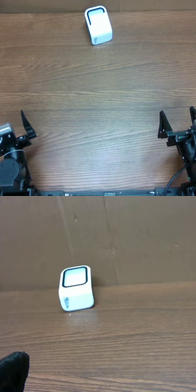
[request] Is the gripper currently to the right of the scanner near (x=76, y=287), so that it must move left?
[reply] Yes
